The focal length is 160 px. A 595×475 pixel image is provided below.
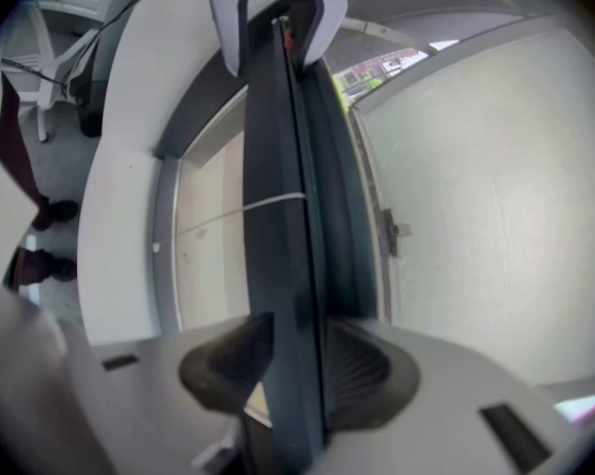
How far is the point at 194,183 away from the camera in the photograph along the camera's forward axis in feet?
2.197

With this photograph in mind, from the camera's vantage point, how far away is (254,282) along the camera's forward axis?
5.82 inches

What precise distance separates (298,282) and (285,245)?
0.030 metres

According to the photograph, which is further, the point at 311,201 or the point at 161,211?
the point at 161,211

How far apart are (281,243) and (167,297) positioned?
65.5cm

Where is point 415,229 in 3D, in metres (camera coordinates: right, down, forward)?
(0.274, -0.018, 0.320)

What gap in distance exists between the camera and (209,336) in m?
0.061

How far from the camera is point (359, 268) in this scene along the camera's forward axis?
0.105 meters

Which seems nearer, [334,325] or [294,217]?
[334,325]

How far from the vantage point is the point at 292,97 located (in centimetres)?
12.9

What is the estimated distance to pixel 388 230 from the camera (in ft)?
1.123

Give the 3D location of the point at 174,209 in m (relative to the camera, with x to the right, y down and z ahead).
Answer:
(-0.509, -0.117, 0.558)

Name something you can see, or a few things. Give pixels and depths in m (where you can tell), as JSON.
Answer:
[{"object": "thin cord", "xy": [270, 201]}, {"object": "bar", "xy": [286, 236], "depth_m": 0.121}]

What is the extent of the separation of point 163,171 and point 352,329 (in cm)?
82.1

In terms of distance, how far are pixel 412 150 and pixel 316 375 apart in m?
0.474

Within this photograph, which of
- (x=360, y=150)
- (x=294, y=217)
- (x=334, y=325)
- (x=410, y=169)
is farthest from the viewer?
(x=360, y=150)

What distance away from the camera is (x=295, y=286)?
116 mm

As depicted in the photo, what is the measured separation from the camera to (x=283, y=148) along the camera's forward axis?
12.6 centimetres
